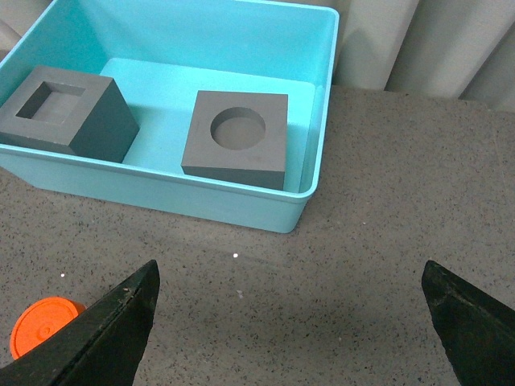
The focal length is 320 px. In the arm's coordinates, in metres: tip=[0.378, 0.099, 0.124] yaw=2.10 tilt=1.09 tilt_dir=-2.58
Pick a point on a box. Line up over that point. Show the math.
Box: at (297, 210)
Where the gripper would land: (275, 351)
Offset right in the image ≈ 0.019 m
Offset up in the image ≈ 0.099 m
Image right, in the arm's axes = (cos(yaw), sin(yaw)) = (cos(2.10), sin(2.10)) = (-0.505, 0.863)
Image up, in the arm's axes = (-sin(yaw), cos(yaw)) = (-0.863, -0.505)
Move = offset right × image right + offset up × image up = 0.019 × (-0.505, 0.863) + 0.099 × (-0.863, -0.505) = (-0.095, -0.034) m
Goal = tip + move = (0.378, 0.099) + (-0.095, -0.034) = (0.283, 0.065) m
Distance to move = √((-0.095)² + (-0.034)²) = 0.101 m
Lined up before moving (within 0.02 m)? 0.101 ≥ 0.02, so no
